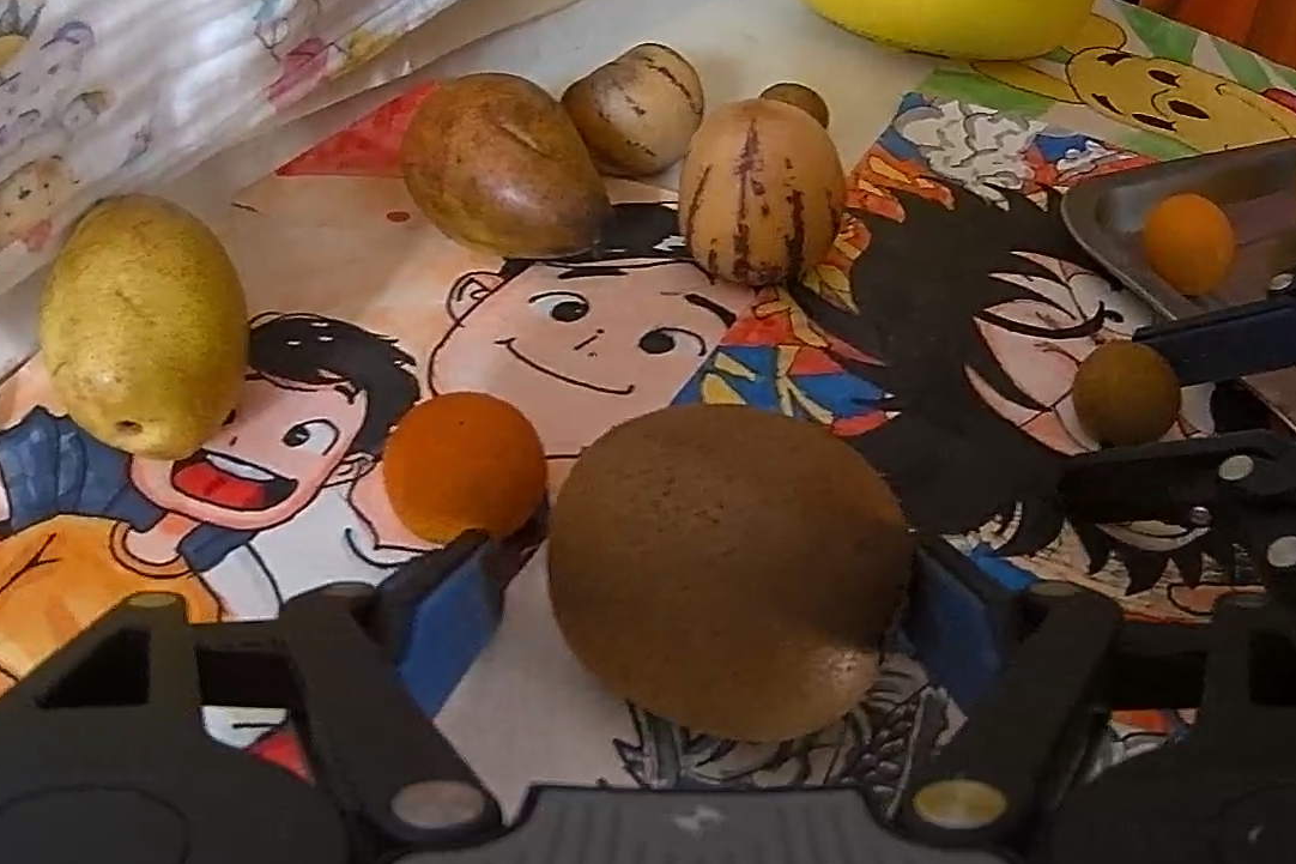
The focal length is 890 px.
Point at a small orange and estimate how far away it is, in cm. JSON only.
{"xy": [461, 459], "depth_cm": 16.9}
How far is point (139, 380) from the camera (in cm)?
16.3
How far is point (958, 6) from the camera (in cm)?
38.4
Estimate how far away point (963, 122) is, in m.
0.359
